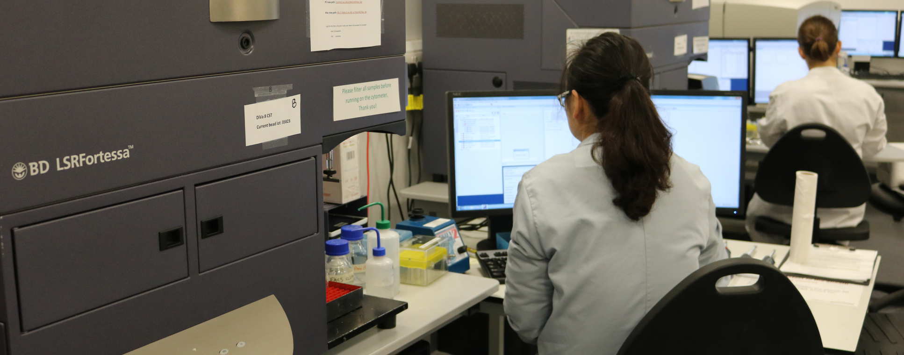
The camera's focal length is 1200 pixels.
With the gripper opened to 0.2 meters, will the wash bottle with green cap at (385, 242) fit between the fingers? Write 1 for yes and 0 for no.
1
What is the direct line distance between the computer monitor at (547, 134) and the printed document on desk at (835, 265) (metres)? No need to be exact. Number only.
0.8
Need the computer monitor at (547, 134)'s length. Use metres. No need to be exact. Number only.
0.8
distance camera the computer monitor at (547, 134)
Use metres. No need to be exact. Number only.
3.2
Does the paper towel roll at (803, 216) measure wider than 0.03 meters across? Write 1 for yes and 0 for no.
1
